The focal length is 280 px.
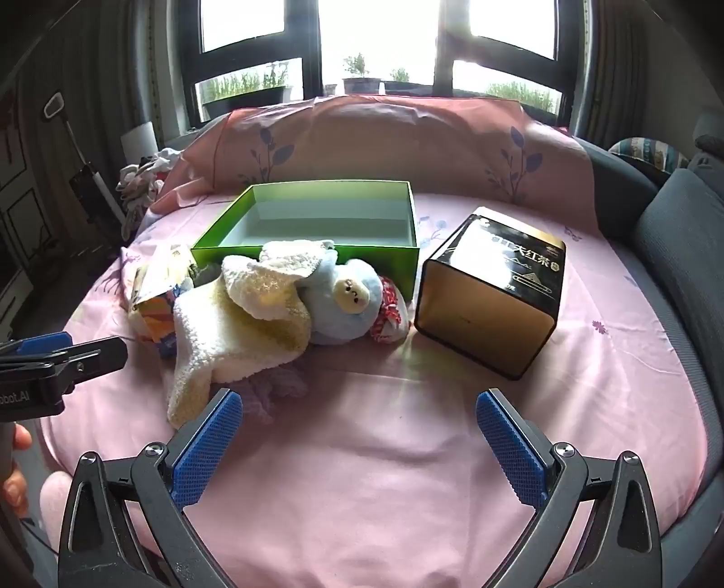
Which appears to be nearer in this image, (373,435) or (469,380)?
(373,435)

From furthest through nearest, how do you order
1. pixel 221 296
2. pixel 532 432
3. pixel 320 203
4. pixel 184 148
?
pixel 184 148 > pixel 320 203 > pixel 221 296 > pixel 532 432

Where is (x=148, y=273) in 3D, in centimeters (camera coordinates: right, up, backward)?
(-26.1, 4.4, -26.9)

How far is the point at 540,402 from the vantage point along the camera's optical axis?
0.214 m

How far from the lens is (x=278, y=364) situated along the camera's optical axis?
0.669ft

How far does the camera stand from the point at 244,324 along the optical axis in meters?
0.207

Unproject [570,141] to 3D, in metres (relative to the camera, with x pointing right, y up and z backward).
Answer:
(0.540, 0.430, -0.462)

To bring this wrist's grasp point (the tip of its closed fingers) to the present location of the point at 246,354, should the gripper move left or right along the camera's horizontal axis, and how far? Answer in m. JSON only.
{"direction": "left", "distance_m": 0.082}

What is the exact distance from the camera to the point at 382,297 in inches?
9.48

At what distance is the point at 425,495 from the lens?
6.62 inches

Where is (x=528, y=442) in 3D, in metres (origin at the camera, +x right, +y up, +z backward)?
(0.054, -0.043, -0.071)

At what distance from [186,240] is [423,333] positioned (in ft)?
1.453

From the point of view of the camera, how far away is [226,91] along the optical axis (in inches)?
37.77

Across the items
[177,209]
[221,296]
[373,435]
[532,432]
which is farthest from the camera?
[177,209]

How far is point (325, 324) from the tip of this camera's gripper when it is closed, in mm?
99

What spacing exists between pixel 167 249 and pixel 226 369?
0.250m

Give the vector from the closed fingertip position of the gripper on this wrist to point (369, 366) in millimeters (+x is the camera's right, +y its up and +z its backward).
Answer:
(8, -16, -125)

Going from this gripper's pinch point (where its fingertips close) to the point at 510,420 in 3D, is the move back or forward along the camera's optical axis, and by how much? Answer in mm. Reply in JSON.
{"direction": "back", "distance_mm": 46}

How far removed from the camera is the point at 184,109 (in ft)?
3.011

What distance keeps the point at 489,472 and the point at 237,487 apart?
19.7cm

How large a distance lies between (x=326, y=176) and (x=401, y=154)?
17.8 centimetres

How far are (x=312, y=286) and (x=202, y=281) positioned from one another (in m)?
0.158

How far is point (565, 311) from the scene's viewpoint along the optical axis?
301 mm

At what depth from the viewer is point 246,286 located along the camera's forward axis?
181 mm

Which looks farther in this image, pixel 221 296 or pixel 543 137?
pixel 543 137

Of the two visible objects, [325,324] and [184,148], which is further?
[184,148]

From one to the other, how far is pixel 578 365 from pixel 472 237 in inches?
7.54
